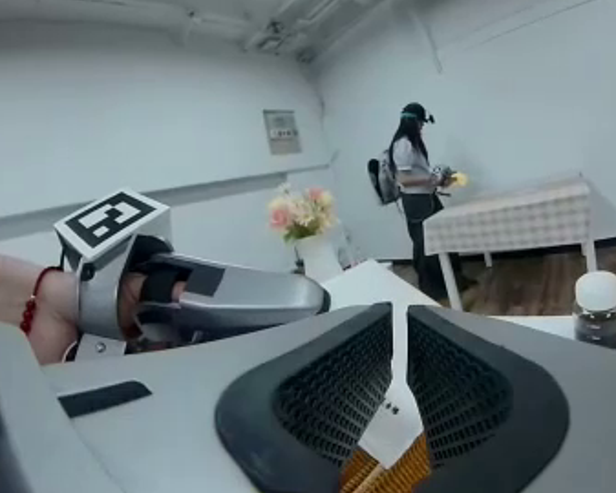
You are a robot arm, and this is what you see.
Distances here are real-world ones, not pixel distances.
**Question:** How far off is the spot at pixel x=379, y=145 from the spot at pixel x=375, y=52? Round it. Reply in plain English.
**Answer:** From the spot at pixel x=375, y=52 to the spot at pixel x=379, y=145 it is 4 feet.

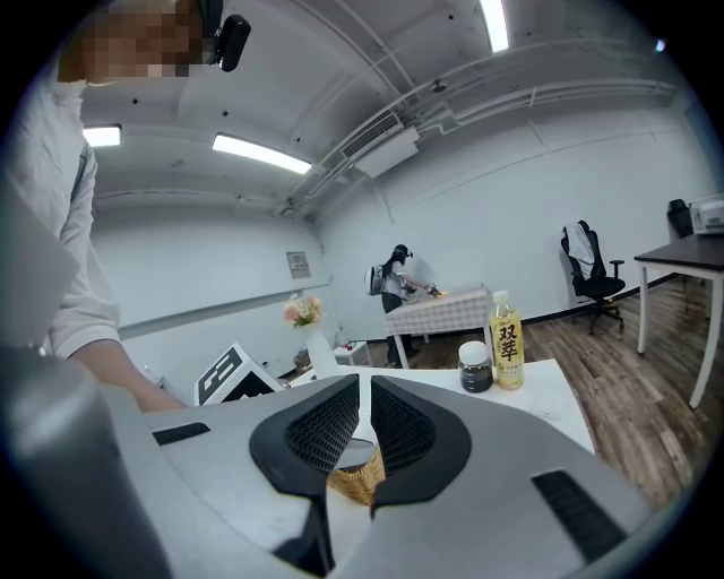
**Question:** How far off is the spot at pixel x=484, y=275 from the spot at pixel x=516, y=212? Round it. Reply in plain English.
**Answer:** From the spot at pixel x=516, y=212 to the spot at pixel x=484, y=275 it is 3 feet.

